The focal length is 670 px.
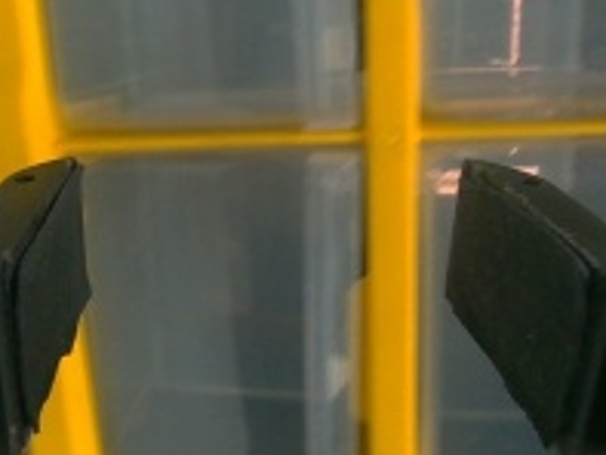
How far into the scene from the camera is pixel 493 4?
6.20 inches

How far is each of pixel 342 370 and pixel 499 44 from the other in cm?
8.9

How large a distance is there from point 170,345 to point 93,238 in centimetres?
3.9

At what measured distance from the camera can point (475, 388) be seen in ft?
0.614

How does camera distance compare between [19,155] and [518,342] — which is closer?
[518,342]

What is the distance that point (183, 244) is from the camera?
182 millimetres

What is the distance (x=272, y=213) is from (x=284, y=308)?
2.8 cm

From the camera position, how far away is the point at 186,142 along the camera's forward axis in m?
0.169

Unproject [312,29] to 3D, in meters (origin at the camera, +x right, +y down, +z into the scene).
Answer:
(0.002, -0.045, 0.151)

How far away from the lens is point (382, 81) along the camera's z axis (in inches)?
6.19

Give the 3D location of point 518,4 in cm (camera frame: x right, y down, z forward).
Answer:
(4.9, -5.1, 15.8)

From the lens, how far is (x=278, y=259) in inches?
7.09

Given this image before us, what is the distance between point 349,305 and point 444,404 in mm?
41

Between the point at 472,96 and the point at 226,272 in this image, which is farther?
the point at 226,272

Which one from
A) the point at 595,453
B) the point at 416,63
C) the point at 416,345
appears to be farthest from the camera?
the point at 416,345

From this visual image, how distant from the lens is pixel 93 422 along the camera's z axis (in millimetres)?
200

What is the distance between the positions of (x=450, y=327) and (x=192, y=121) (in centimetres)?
8.5

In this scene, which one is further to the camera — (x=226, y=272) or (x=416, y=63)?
(x=226, y=272)

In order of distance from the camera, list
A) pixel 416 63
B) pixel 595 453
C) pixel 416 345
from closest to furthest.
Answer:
pixel 595 453 < pixel 416 63 < pixel 416 345

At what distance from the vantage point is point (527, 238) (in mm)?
93

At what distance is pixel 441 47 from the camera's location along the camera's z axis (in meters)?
0.159

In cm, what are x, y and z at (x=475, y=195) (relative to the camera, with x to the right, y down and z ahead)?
(2.6, -0.5, 10.6)
